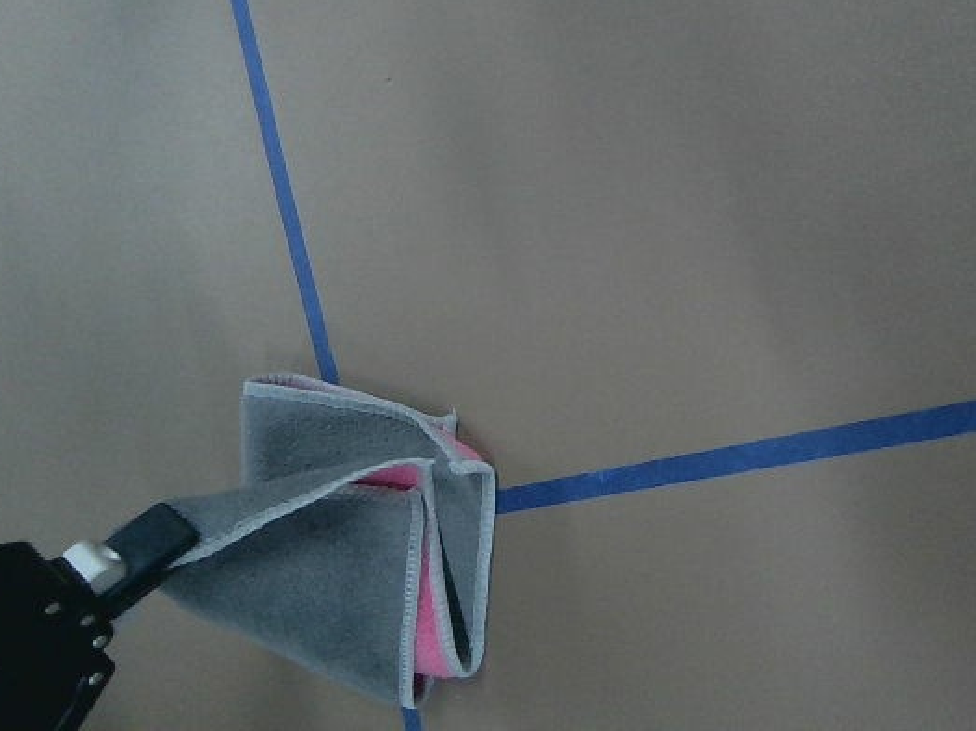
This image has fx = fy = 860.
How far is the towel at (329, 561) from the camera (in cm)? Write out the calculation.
Physical span: about 12.7 cm
Edges: (303, 665), (372, 397)
Span in the image = sqrt((372 - 303)^2 + (665 - 397)^2) = 277 px
Depth = focal length * physical span / span in the image = 860 * 12.7 / 277 = 39.4 cm
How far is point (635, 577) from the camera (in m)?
0.328
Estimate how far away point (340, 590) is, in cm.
37.5
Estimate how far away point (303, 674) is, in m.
0.412
